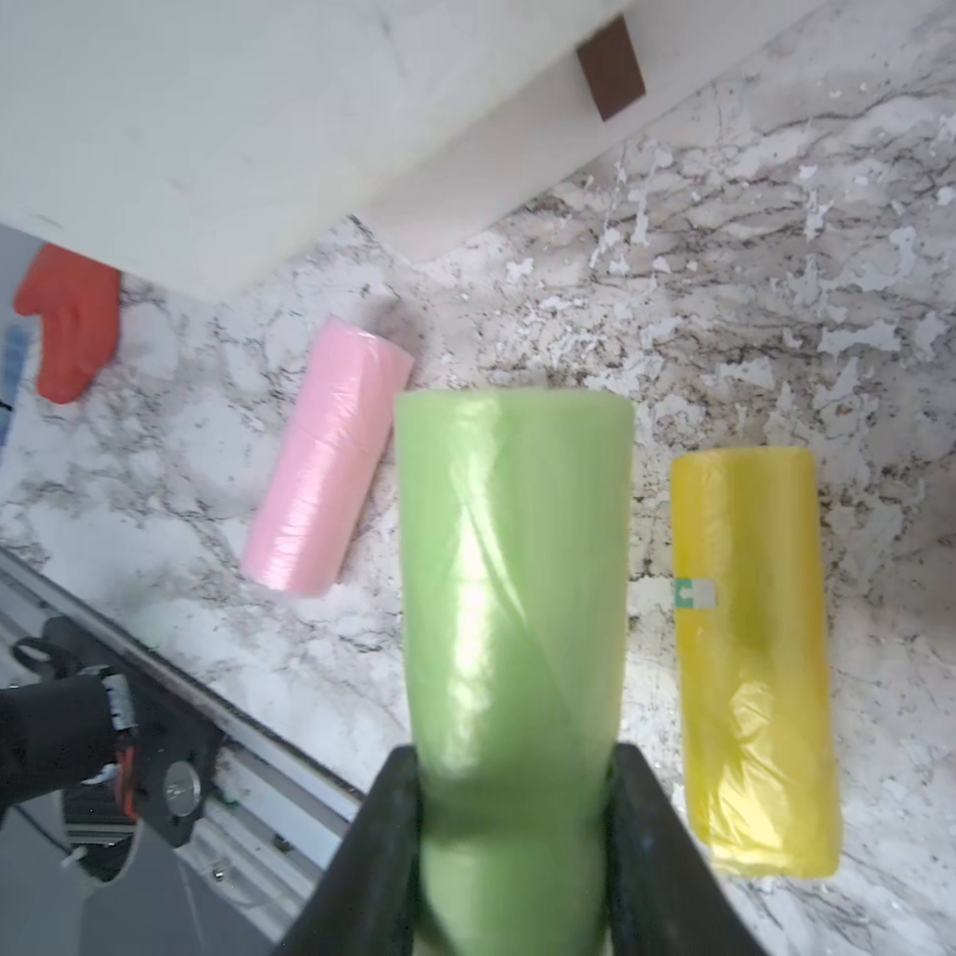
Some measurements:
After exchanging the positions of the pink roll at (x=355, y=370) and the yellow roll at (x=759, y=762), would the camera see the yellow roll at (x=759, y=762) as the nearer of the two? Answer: no
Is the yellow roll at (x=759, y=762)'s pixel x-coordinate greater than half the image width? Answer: yes
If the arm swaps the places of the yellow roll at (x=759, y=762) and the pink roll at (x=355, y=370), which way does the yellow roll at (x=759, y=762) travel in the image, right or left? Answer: left
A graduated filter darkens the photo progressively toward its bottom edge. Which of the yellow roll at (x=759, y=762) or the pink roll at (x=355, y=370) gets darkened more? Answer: the yellow roll
